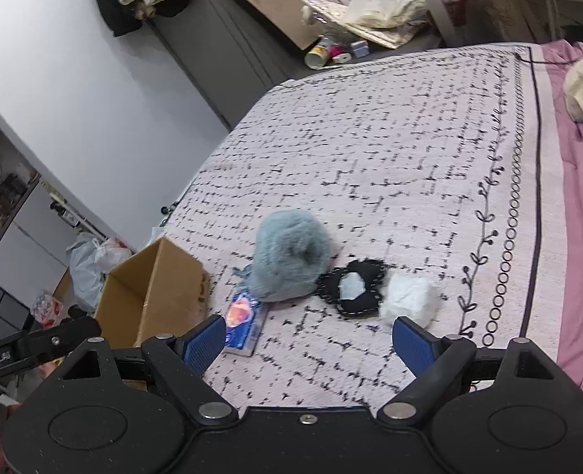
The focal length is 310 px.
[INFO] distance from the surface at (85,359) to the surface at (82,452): 4 cm
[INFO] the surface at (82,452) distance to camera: 4 cm
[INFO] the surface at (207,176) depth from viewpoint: 67 cm
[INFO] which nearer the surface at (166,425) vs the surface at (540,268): The surface at (166,425)
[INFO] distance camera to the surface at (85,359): 7 cm
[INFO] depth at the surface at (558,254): 21 cm
